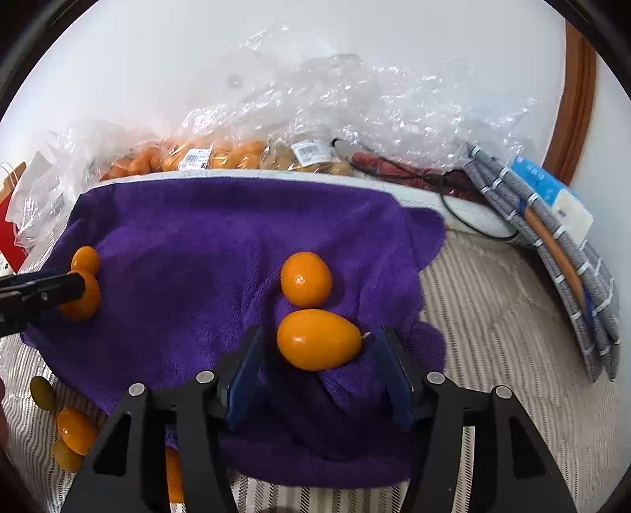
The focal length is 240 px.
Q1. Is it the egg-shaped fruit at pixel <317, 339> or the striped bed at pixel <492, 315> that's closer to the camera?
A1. egg-shaped fruit

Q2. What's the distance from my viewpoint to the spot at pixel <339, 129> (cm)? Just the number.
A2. 25

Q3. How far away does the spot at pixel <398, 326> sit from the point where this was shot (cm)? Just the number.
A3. 12

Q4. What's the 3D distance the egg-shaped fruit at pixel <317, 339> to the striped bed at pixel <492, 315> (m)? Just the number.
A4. 0.15

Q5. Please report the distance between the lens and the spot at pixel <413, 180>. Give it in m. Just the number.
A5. 0.25

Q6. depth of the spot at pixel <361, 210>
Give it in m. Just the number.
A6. 0.19

